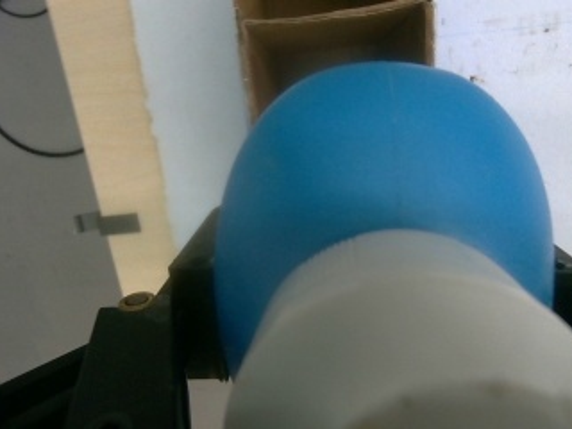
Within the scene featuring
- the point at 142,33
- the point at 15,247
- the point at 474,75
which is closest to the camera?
the point at 474,75

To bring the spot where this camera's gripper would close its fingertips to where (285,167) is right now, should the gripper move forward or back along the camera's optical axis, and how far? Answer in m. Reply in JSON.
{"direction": "back", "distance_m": 0.024}

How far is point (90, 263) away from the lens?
117.3 cm

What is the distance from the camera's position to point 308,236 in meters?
0.083

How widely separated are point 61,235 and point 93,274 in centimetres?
14.2

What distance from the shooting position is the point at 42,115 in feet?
3.536

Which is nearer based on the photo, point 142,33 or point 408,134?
point 408,134

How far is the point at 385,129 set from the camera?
0.085 meters

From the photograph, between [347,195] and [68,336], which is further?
[68,336]

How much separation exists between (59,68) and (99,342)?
3.833 feet

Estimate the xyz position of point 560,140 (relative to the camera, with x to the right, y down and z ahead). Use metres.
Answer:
(0.262, -0.071, 0.347)

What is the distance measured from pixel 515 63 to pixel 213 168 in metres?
0.300

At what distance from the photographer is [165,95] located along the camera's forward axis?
1.240 feet

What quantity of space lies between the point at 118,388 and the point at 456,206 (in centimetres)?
7.3

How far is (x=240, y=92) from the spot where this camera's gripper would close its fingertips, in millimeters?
293

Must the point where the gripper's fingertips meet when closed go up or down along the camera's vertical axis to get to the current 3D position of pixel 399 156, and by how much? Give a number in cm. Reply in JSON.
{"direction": "up", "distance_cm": 2.0}

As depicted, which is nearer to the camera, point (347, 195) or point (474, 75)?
point (347, 195)

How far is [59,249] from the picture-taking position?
117.2 centimetres

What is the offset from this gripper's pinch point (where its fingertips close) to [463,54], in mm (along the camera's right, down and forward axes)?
(141, -152, 224)

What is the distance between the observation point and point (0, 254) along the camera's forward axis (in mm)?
1196

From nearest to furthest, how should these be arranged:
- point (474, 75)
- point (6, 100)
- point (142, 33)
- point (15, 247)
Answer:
point (474, 75) < point (142, 33) < point (6, 100) < point (15, 247)

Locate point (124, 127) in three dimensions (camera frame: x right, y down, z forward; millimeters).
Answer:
(-161, -87, 404)

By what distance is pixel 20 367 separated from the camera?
4.225ft

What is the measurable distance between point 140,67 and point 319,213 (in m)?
0.365

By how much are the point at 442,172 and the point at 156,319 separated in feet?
0.228

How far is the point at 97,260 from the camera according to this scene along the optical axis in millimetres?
1167

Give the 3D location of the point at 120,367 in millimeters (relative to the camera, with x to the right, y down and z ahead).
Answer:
(-30, 28, 74)
